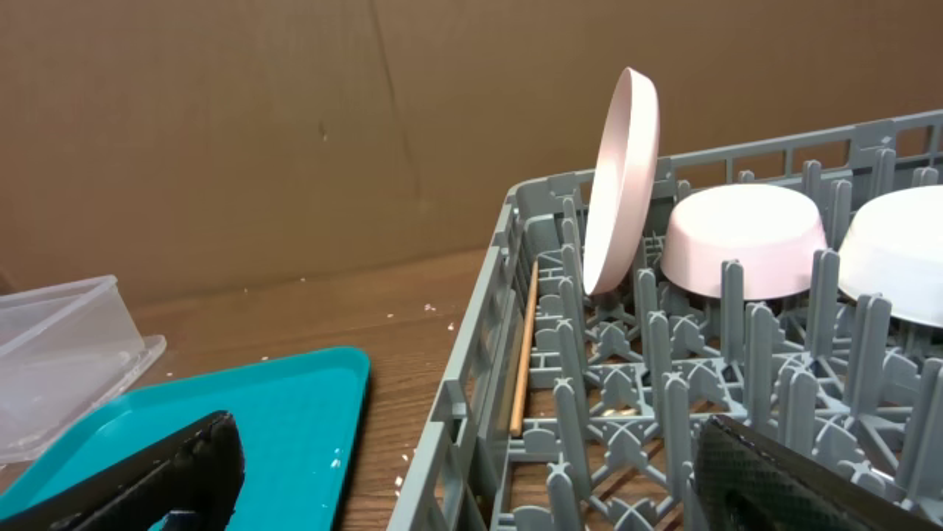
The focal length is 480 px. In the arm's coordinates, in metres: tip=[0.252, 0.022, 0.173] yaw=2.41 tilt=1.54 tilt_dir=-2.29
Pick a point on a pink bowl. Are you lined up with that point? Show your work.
Pink bowl: pixel (752, 223)
Where the gripper would land if it went straight down: below the image
Error right in the image: about 0.182 m
Error up in the image: about 0.247 m
Image right, in the arm's axes = (cos(yaw), sin(yaw)) = (cos(2.41), sin(2.41)) = (-0.744, 0.668)
Image up, in the arm's axes = (-sin(yaw), cos(yaw)) = (-0.668, -0.744)
Move = error right * image right + error up * image up = 0.182 * (-0.744, 0.668) + 0.247 * (-0.668, -0.744) = (-0.300, -0.062) m
Goal = tip + move = (0.252, 0.022) + (-0.300, -0.062) = (-0.048, -0.040) m
Distance to move = sqrt((-0.300)^2 + (-0.062)^2) = 0.306 m
Lined up (within 0.02 m)? 0.306 >= 0.02, so no
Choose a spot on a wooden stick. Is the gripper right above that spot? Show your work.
Wooden stick: pixel (532, 295)
Where the gripper would land if it went straight down: below the image
Error right in the image: about 0.021 m
Error up in the image: about 0.331 m
Image right, in the arm's axes = (cos(yaw), sin(yaw)) = (cos(2.41), sin(2.41)) = (-0.744, 0.668)
Image up, in the arm's axes = (-sin(yaw), cos(yaw)) = (-0.668, -0.744)
Move = error right * image right + error up * image up = 0.021 * (-0.744, 0.668) + 0.331 * (-0.668, -0.744) = (-0.237, -0.232) m
Goal = tip + move = (0.252, 0.022) + (-0.237, -0.232) = (0.015, -0.210) m
Distance to move = sqrt((-0.237)^2 + (-0.232)^2) = 0.332 m
Lined up (within 0.02 m)? 0.332 >= 0.02, so no
